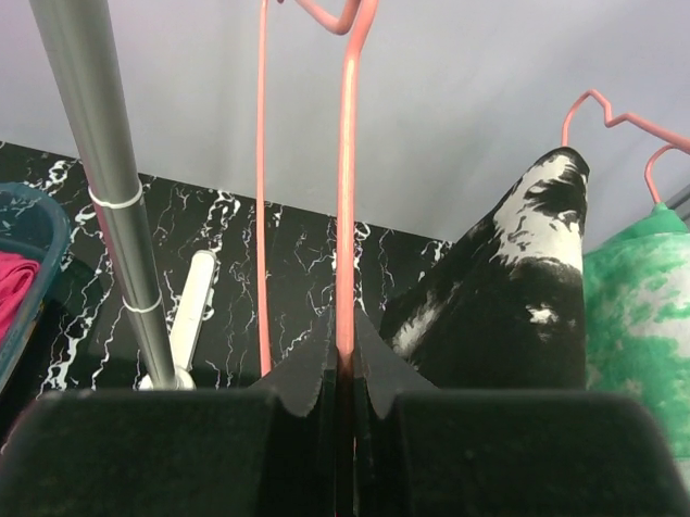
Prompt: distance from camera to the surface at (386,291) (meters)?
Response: Somewhere near 0.630 m.

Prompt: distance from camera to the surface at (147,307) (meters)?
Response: Somewhere near 0.277 m.

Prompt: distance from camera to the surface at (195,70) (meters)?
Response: Somewhere near 0.487 m.

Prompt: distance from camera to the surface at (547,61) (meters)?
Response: Somewhere near 0.437 m.

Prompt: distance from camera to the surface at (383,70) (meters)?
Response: Somewhere near 0.463 m.

